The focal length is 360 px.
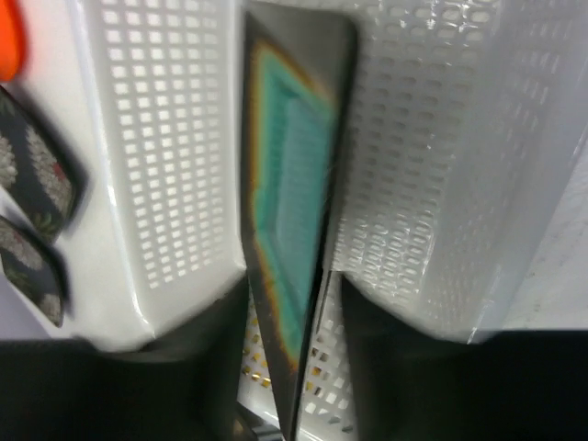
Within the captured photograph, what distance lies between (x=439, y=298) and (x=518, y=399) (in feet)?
0.861

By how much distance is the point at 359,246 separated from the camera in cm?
29.6

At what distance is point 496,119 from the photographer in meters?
0.211

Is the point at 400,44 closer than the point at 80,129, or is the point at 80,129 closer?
the point at 400,44

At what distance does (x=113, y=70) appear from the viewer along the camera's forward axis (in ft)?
0.726

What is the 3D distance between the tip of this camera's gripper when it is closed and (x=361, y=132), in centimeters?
14.8

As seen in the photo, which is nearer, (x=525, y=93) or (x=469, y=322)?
(x=525, y=93)

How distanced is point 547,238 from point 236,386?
21.5 centimetres

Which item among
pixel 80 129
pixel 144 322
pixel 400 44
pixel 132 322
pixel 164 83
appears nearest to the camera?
pixel 400 44

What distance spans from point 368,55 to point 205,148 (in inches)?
5.64

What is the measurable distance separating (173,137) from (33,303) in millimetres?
678

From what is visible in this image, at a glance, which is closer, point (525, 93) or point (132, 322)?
point (525, 93)

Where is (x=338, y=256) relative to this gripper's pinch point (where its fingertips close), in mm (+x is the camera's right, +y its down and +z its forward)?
(36, 6, 163)

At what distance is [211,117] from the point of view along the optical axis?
28.8 cm

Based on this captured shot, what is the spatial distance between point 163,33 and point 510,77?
0.213m

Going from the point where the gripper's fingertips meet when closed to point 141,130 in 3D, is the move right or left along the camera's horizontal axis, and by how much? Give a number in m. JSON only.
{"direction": "left", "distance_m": 0.105}

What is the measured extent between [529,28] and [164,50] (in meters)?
0.216

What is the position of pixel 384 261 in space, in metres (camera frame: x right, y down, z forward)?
(0.069, 0.031, 0.289)

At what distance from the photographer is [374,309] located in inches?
3.91

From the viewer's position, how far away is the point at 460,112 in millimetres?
219

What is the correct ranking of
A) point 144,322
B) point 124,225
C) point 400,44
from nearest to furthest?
1. point 400,44
2. point 124,225
3. point 144,322

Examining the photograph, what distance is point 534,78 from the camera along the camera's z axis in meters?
0.194

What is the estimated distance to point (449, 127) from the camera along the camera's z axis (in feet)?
0.741

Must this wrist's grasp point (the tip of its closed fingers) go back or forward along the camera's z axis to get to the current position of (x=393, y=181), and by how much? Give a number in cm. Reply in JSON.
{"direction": "forward", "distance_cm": 11.1}

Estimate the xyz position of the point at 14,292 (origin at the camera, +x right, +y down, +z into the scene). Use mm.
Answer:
(-673, 165, 846)

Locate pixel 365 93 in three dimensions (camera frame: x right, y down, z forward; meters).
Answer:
(0.045, -0.088, 0.245)

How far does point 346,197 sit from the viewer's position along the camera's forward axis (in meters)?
0.284
